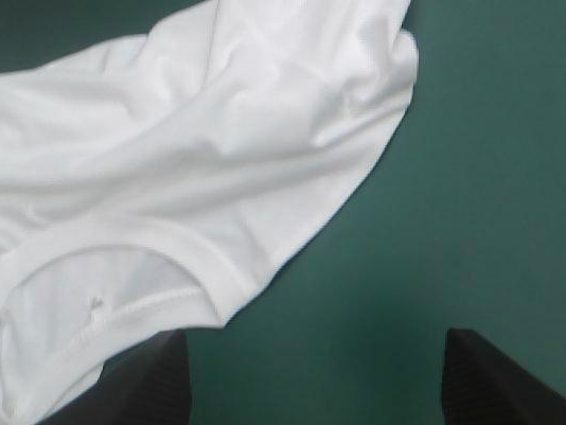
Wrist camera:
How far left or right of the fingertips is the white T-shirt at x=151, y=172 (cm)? Left 10.4 cm
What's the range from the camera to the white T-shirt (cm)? 34.4 cm
